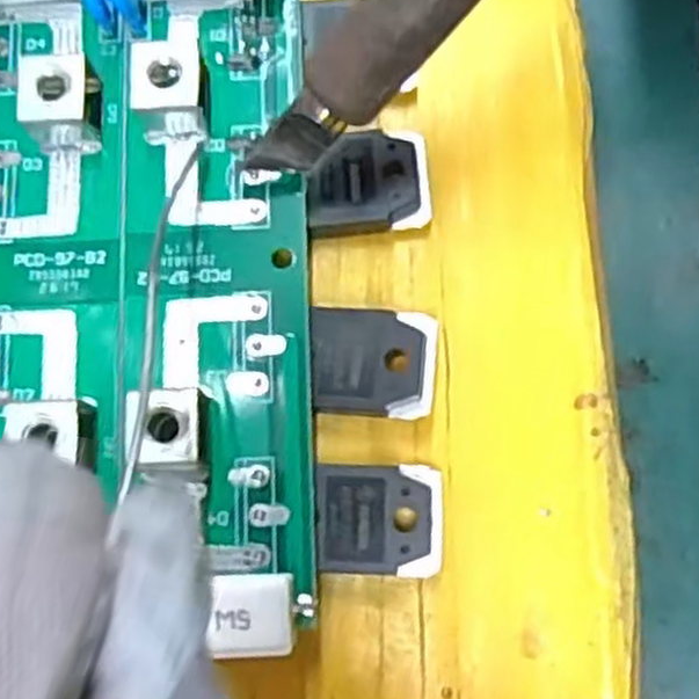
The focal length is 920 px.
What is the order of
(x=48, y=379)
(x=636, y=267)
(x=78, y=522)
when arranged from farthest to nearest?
1. (x=636, y=267)
2. (x=48, y=379)
3. (x=78, y=522)

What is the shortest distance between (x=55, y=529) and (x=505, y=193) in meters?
0.097

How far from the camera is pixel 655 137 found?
0.164 m

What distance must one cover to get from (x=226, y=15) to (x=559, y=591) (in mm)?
100

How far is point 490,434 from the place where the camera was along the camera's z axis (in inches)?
5.45

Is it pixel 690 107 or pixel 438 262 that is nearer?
pixel 438 262

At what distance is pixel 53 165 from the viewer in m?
0.139

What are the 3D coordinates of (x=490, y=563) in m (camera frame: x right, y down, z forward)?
(0.020, 0.031, 0.134)

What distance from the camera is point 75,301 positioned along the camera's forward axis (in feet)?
0.442

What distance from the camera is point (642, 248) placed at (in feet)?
0.526

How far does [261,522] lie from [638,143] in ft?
0.309

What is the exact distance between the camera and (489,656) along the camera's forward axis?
132 mm

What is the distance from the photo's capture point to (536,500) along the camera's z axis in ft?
0.448

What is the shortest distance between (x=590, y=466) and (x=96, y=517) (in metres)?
0.083

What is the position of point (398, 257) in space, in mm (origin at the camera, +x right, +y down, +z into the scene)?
(8, -14, 144)

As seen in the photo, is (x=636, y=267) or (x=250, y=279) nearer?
(x=250, y=279)

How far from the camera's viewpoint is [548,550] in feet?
0.442

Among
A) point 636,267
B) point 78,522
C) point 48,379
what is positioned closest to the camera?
point 78,522

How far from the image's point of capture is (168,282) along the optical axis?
0.135 metres

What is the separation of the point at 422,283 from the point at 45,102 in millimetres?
61

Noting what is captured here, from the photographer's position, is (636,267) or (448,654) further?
(636,267)

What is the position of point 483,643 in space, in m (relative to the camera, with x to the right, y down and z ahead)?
(0.019, 0.042, 0.132)

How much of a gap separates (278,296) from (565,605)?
0.061 m
